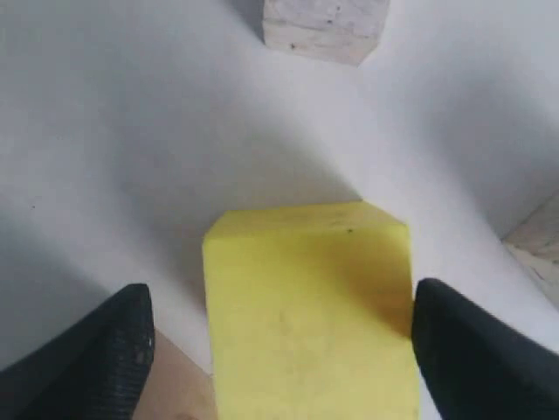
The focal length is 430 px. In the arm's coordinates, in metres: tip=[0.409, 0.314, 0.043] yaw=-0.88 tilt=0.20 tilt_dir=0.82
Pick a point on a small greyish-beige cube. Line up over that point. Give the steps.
Small greyish-beige cube: at (341, 31)
Spot straight below the gripper: (283, 314)
Error right in the picture ~ 0.015 m
Error up in the picture ~ 0.081 m
Picture right, in the arm's axes = (cos(yaw), sin(yaw)) = (cos(-0.88), sin(-0.88)) = (0.637, -0.771)
Picture up, in the arm's axes = (-sin(yaw), cos(yaw)) = (0.771, 0.637)
Move = error right * picture right + error up * picture up = 0.015 * (0.637, -0.771) + 0.081 * (0.771, 0.637) = (0.072, 0.040) m
Target = tip + move = (0.409, 0.314) + (0.072, 0.040) = (0.481, 0.354) m
Distance to move = sqrt(0.072**2 + 0.040**2) = 0.082 m
Lined up before the move (within 0.02 m)? 0.082 >= 0.02, so no
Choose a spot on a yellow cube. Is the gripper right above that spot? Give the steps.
Yellow cube: at (309, 282)
Spot straight below the gripper: (283, 314)
Error right in the picture ~ 0.006 m
Error up in the picture ~ 0.009 m
Picture right, in the arm's axes = (cos(yaw), sin(yaw)) = (cos(-0.88), sin(-0.88)) = (0.637, -0.771)
Picture up, in the arm's axes = (-sin(yaw), cos(yaw)) = (0.771, 0.637)
Move = error right * picture right + error up * picture up = 0.006 * (0.637, -0.771) + 0.009 * (0.771, 0.637) = (0.011, 0.001) m
Target = tip + move = (0.409, 0.314) + (0.011, 0.001) = (0.420, 0.315) m
Distance to move = sqrt(0.011**2 + 0.001**2) = 0.011 m
Lined up (within 0.02 m)? 0.011 < 0.02, so yes
